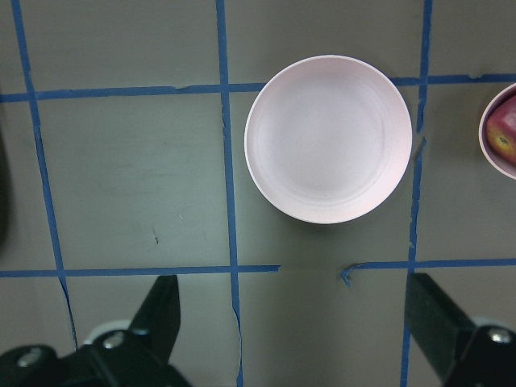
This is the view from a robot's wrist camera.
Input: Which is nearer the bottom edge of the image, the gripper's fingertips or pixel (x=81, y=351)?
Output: pixel (x=81, y=351)
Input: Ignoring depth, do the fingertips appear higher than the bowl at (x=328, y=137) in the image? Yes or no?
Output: no
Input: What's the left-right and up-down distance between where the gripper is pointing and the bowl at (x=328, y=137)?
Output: 6.0 centimetres to the right; 4.1 centimetres up
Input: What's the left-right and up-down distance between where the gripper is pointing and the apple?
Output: 25.0 centimetres to the right; 5.7 centimetres up
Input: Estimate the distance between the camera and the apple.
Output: 42.6 centimetres
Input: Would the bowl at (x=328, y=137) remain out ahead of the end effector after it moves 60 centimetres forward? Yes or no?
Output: no
